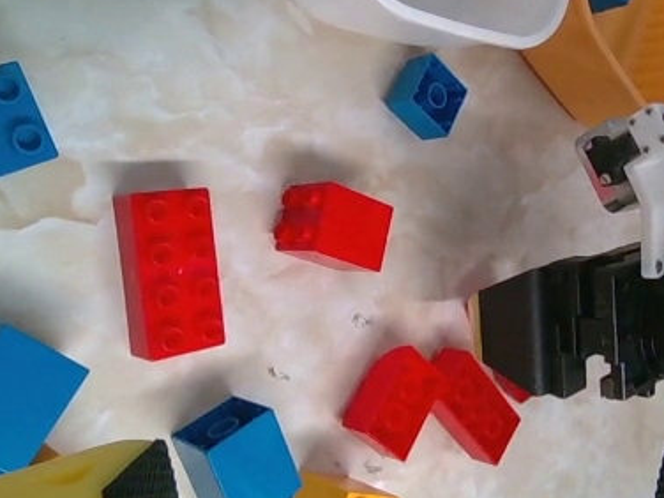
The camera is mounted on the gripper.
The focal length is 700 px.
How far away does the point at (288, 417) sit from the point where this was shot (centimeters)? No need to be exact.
33cm
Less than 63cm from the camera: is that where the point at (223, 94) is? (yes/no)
Yes
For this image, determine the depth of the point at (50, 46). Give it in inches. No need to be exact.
10in
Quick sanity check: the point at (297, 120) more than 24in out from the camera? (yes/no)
No
